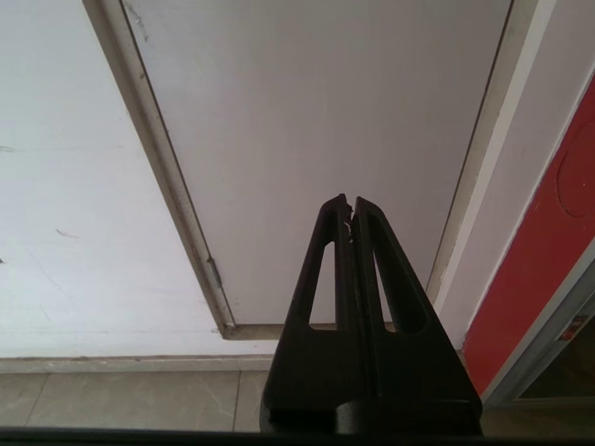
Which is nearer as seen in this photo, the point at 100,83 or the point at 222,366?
the point at 100,83

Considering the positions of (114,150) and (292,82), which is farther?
(114,150)

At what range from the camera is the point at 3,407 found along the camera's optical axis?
1.23 metres

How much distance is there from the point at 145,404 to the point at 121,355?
160mm

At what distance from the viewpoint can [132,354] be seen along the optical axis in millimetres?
1219

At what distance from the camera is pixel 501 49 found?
0.56 meters

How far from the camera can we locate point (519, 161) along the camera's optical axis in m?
0.66

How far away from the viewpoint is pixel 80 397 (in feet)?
4.04

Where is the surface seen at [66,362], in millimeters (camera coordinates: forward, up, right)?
(1250, -423, -702)

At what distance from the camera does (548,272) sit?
2.157 ft

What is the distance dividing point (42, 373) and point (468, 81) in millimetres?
1436

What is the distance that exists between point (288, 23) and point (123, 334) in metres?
0.95

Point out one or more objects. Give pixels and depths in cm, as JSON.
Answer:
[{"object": "tiled floor", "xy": [91, 399], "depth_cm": 122.6}]

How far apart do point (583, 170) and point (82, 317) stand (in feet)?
3.74

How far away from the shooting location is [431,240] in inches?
33.67

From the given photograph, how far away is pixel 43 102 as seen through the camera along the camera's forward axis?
609 mm

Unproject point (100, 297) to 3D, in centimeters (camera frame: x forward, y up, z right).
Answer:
(99.5, -18.0, -47.5)

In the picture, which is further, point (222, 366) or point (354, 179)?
point (222, 366)
